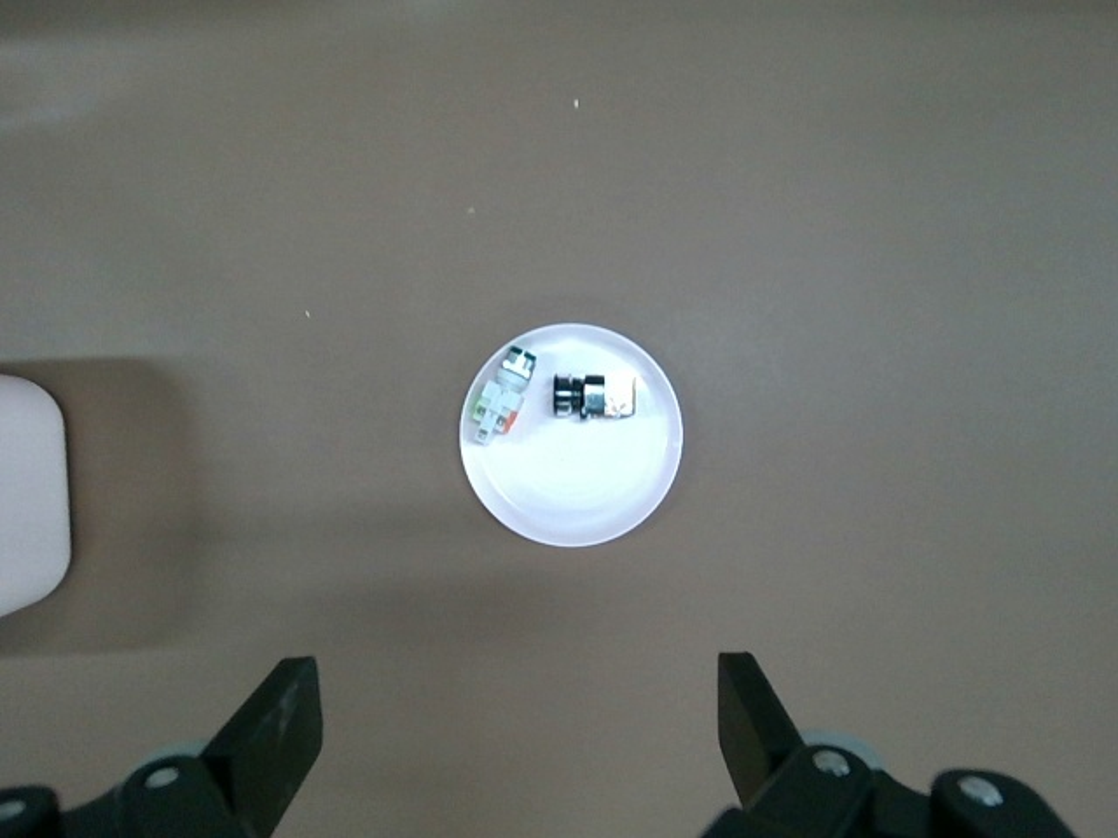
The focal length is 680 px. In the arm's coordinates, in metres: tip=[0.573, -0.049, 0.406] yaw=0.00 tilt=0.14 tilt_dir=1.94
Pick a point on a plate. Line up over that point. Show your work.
Plate: pixel (572, 480)
Spot straight below the gripper: (570, 497)
Offset right in the image ≈ 0.002 m
Offset up in the image ≈ 0.014 m
Image right, in the arm's axes = (cos(yaw), sin(yaw)) = (cos(0.00), sin(0.00)) = (1.000, 0.000)
Image up, in the arm's axes = (-sin(yaw), cos(yaw)) = (0.000, 1.000)
Move = offset right · image right + offset up · image up = 0.002 · (1.000, 0.000) + 0.014 · (0.000, 1.000) = (0.002, 0.014) m
New position = tip + move = (0.573, -0.049) + (0.002, 0.014) = (0.575, -0.035) m
Length of the move = √(0.002² + 0.014²) = 0.014 m
Lined up to begin with (within 0.02 m)? 0.014 < 0.02, so yes
